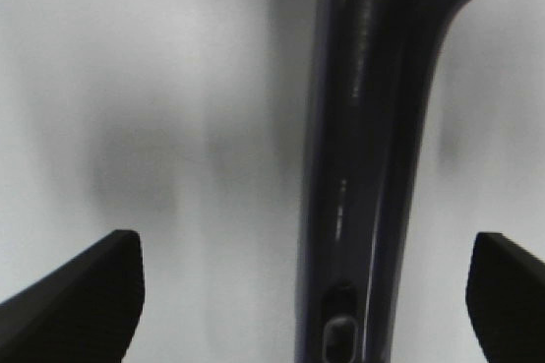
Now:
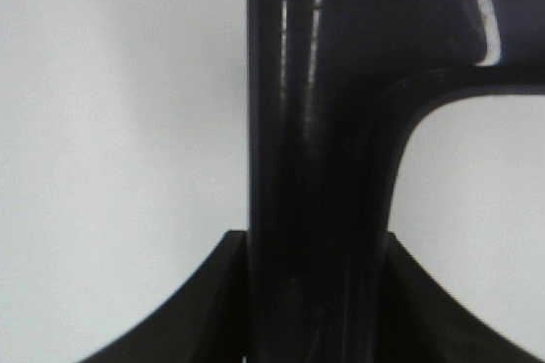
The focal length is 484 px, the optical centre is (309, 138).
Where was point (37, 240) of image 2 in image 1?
out of view
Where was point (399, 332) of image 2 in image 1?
on the gripper
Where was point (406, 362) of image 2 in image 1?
on the gripper
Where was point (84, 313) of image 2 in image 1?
out of view
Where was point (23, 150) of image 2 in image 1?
out of view
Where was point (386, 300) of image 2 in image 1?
on the gripper
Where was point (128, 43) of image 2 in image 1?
out of view
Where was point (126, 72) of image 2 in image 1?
out of view
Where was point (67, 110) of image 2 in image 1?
out of view
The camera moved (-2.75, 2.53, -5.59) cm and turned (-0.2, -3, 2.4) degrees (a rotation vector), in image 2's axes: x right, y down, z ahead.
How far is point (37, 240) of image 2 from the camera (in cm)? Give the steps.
Same point in image 1: out of view, so can't triangulate
Depth ≈ 22.5 cm
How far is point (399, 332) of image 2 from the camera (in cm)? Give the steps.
Same point in image 1: it moves with the camera, so can't triangulate
Depth ≈ 8.9 cm
